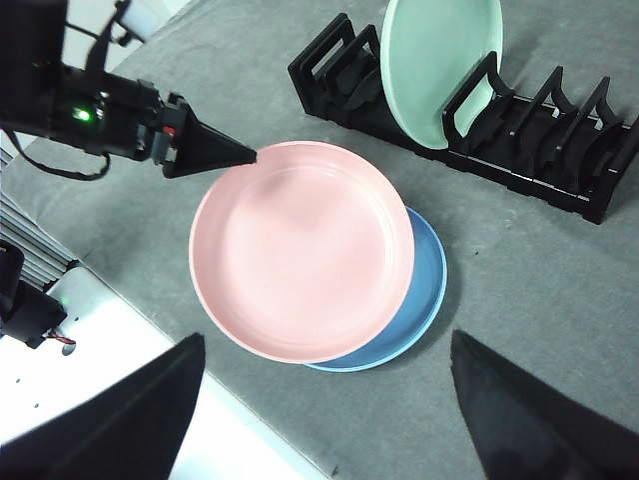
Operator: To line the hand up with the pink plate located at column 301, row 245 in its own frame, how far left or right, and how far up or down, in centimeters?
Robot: 2.5cm left, 8.7cm down
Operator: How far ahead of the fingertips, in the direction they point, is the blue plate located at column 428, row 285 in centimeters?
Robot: About 28.9cm
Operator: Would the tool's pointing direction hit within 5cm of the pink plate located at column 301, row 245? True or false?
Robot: False
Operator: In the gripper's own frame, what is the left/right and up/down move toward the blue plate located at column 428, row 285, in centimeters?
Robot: 9.9cm right, 13.0cm down
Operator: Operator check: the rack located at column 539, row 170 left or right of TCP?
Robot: Right
